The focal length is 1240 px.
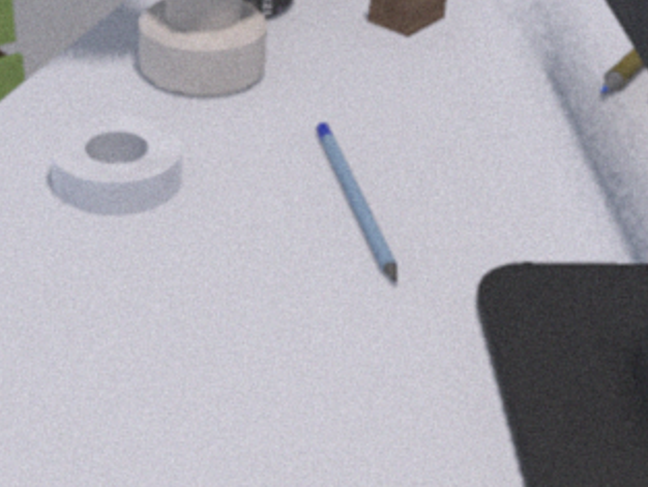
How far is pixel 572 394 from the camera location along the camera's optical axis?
50.5 cm

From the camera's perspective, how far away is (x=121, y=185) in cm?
59.6

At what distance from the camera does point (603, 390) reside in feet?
1.668

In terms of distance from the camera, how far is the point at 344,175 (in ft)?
2.087

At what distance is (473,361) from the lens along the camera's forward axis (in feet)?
1.750

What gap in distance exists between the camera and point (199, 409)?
1.635 ft

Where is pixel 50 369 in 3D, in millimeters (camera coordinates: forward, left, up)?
(512, 113, -52)

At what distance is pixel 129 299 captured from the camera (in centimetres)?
55.3

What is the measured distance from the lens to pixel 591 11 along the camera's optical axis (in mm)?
841

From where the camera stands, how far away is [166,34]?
694mm
